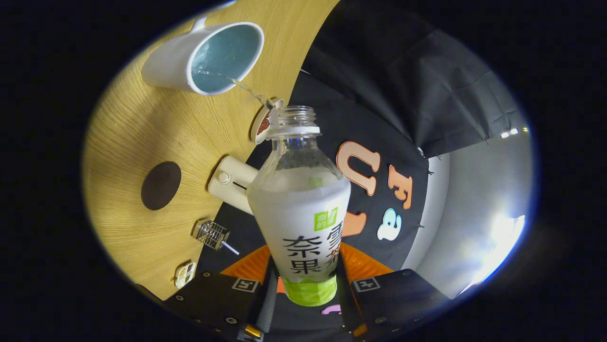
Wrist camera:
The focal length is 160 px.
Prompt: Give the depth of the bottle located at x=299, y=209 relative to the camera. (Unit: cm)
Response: approx. 6.7 cm

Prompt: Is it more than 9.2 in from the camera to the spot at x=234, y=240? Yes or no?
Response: yes

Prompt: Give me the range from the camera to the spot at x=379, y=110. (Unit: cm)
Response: approx. 91.2 cm

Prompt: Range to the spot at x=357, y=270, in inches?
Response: approx. 3.3 in

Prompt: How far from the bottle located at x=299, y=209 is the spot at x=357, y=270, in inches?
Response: approx. 2.7 in

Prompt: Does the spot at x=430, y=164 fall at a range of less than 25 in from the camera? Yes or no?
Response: no

